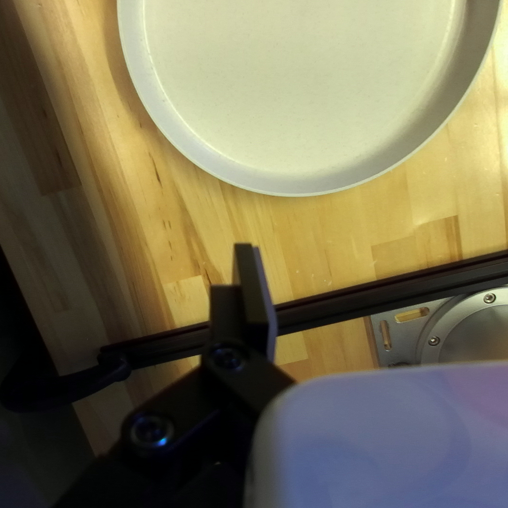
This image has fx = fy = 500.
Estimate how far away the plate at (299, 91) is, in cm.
34.8
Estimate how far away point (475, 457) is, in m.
0.065
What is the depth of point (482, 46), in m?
0.334
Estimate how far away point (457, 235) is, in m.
0.400
